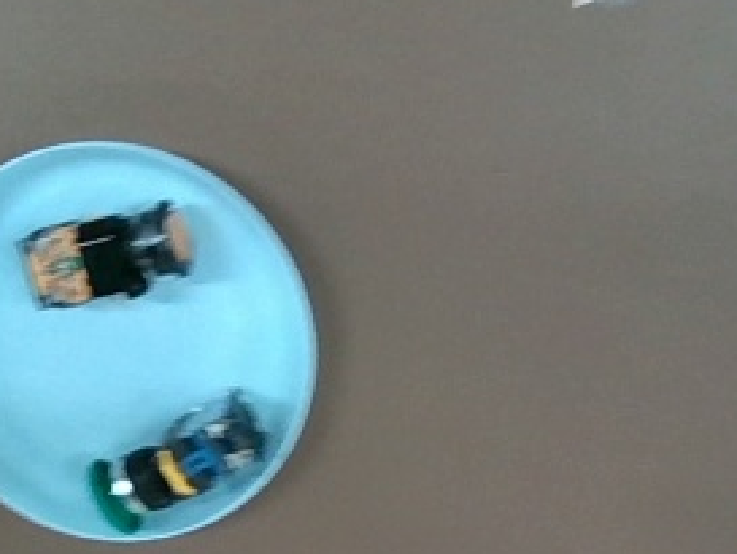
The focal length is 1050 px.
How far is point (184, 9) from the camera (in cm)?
44.6
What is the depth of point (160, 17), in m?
0.447
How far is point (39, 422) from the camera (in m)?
0.497
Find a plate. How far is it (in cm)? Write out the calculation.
Location: (31, 390)
Edge pixels: (110, 144), (110, 539)
Span in pixels = 539 - 144 = 395 px
Physical span ≈ 18.1 cm
Depth = focal length × physical span / span in pixels = 1050 × 18.1 / 395 = 48.1 cm
